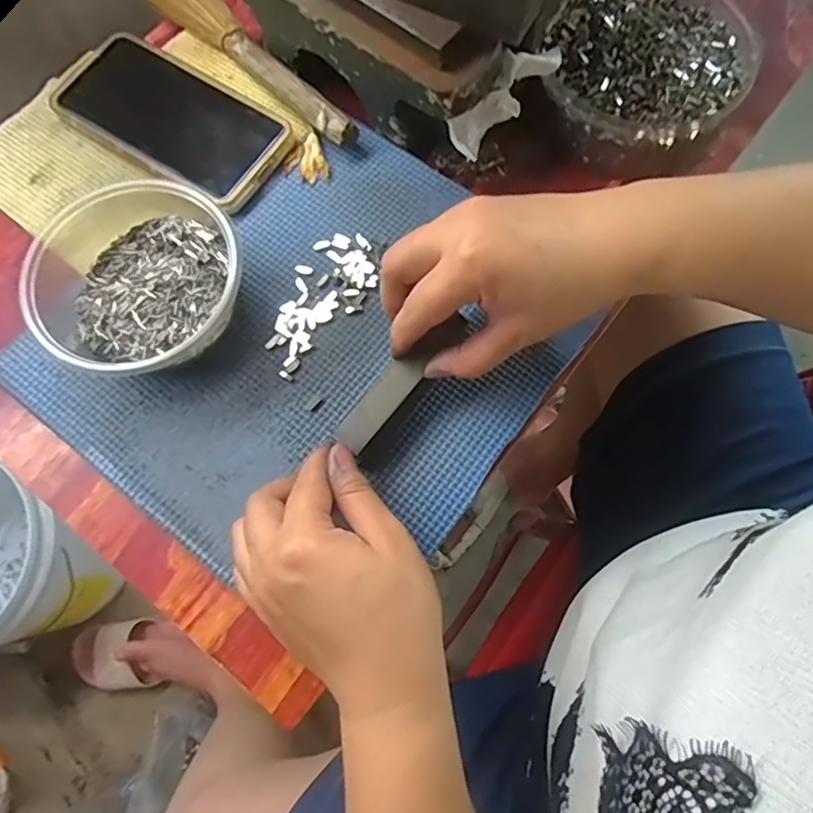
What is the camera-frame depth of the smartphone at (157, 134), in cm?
37.1
